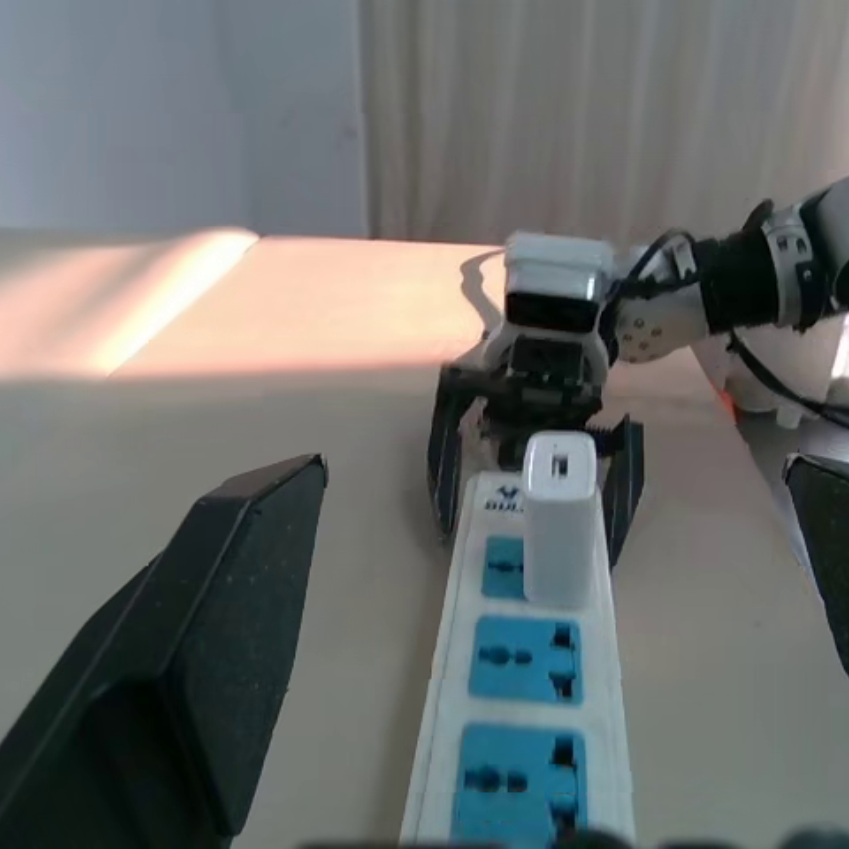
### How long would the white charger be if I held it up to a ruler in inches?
2.2 inches

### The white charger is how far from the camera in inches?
8.7 inches

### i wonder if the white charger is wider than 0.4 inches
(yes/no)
yes

